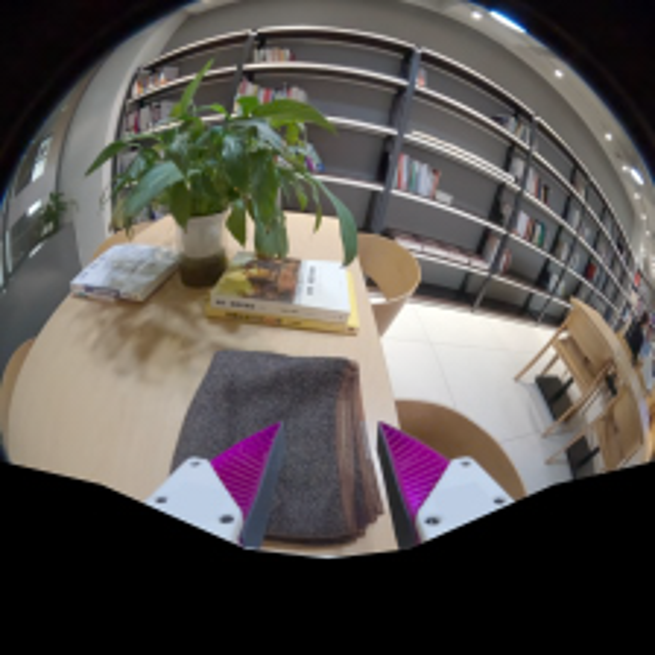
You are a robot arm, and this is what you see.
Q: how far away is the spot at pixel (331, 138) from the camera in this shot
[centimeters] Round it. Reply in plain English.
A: The distance between the lens and the spot at pixel (331, 138) is 146 cm.
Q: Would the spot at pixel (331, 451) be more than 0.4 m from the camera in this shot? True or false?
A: False
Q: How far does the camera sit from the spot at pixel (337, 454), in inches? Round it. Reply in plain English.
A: From the viewpoint of this photo, the spot at pixel (337, 454) is 8 in away.
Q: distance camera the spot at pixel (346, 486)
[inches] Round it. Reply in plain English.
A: The estimated depth of the spot at pixel (346, 486) from the camera is 7 in.
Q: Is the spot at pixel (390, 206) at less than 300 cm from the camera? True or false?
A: True
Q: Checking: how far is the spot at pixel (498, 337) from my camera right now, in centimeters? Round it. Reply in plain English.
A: The distance from the camera to the spot at pixel (498, 337) is 183 cm.
